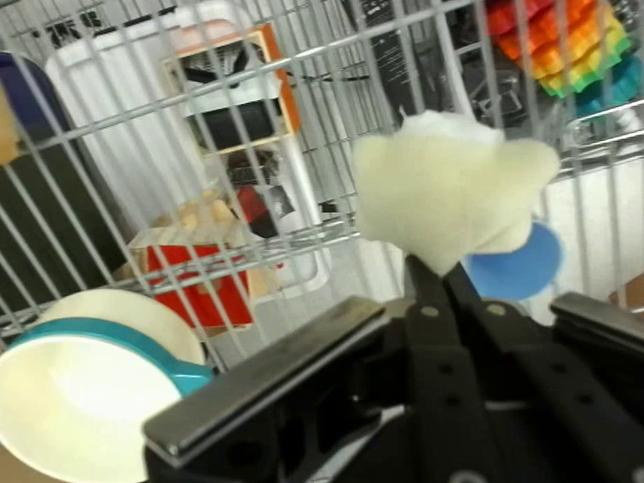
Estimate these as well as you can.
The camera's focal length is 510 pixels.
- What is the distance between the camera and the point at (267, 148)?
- Around 27.9 inches
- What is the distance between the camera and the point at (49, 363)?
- Around 13.4 inches
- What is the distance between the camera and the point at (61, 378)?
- Around 13.8 inches
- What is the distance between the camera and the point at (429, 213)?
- Around 6.1 inches
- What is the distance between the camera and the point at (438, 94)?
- Around 28.0 inches
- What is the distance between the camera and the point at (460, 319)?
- Around 5.3 inches
